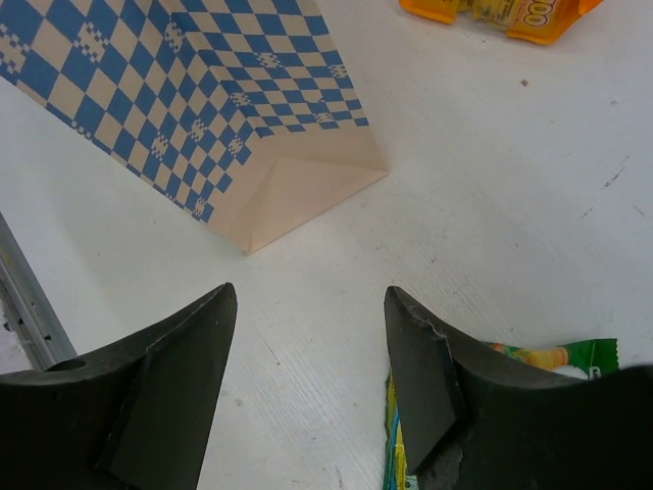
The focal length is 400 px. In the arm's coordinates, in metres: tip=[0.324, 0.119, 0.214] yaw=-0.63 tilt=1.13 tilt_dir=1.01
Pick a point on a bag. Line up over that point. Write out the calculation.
Bag: pixel (225, 101)
Spot straight below the gripper: (353, 325)
Gap right in the image: about -0.064 m
Gap up in the image: about 0.124 m
Image right, in the arm's axes = (cos(yaw), sin(yaw)) = (cos(-0.63), sin(-0.63)) = (0.808, -0.589)
Image up, in the arm's axes = (-sin(yaw), cos(yaw)) = (0.589, 0.808)
Move = gap right * image right + gap up * image up = -0.064 * (0.808, -0.589) + 0.124 * (0.589, 0.808) = (0.021, 0.138) m
Goal = tip + move = (0.324, 0.119) + (0.021, 0.138) = (0.345, 0.257) m
Distance to move = sqrt(0.021^2 + 0.138^2) = 0.140 m
Lined up to begin with (within 0.02 m)? 0.140 >= 0.02, so no
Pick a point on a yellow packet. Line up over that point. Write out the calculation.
Yellow packet: pixel (538, 20)
Spot straight below the gripper: (353, 325)
Gap right in the image: about 0.162 m
Gap up in the image: about 0.249 m
Image right, in the arm's axes = (cos(yaw), sin(yaw)) = (cos(-0.63), sin(-0.63)) = (0.808, -0.589)
Image up, in the arm's axes = (-sin(yaw), cos(yaw)) = (0.589, 0.808)
Move = gap right * image right + gap up * image up = 0.162 * (0.808, -0.589) + 0.249 * (0.589, 0.808) = (0.278, 0.106) m
Goal = tip + move = (0.324, 0.119) + (0.278, 0.106) = (0.602, 0.225) m
Distance to move = sqrt(0.278^2 + 0.106^2) = 0.298 m
Lined up to begin with (within 0.02 m)? 0.298 >= 0.02, so no
